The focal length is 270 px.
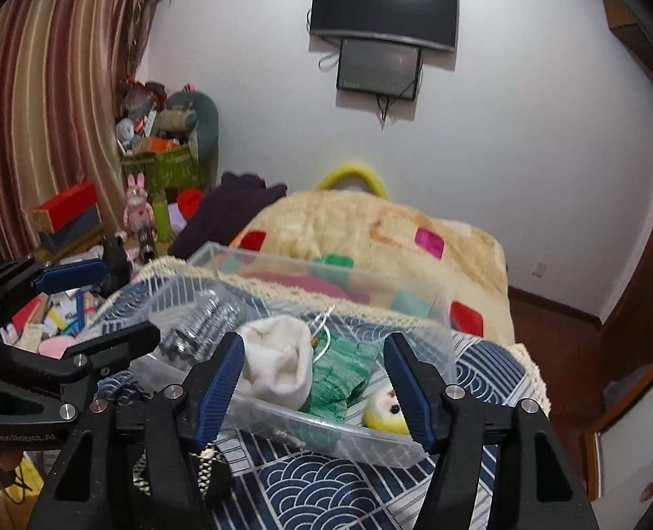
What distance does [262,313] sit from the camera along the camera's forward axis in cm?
30.6

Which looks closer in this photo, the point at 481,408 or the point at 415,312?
the point at 481,408

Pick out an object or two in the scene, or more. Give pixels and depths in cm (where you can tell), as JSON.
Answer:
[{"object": "white sock", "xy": [278, 365], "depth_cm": 16.3}, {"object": "clear plastic bin", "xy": [333, 438]}, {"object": "small yellow doll", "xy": [384, 409], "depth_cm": 17.8}]

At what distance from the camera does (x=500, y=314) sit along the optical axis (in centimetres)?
54.3

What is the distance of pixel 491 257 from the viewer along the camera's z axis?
0.671 meters

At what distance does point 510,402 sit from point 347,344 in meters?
0.173

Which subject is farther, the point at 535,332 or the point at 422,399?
the point at 535,332

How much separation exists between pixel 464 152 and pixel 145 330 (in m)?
1.493

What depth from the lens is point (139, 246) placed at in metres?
0.820

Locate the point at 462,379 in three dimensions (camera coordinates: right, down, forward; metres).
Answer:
(0.133, 0.109, 0.224)

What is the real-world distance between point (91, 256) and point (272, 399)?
0.958 meters

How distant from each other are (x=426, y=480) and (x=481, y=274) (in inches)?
23.78

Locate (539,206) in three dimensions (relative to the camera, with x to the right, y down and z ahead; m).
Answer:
(1.216, -0.340, 1.180)

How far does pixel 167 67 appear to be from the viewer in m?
1.306

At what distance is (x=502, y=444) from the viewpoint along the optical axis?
0.195ft

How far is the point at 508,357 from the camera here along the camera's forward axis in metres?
0.248

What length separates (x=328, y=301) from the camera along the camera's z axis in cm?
29.5
